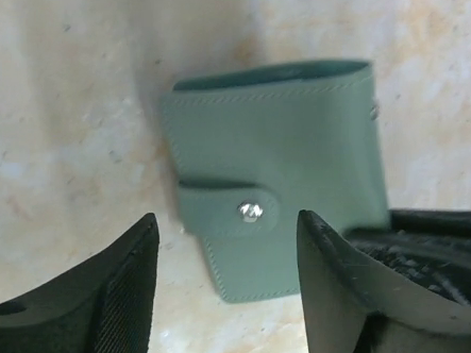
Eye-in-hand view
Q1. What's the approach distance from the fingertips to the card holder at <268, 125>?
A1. 3.1 cm

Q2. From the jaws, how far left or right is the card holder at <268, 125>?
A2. 1.3 cm right

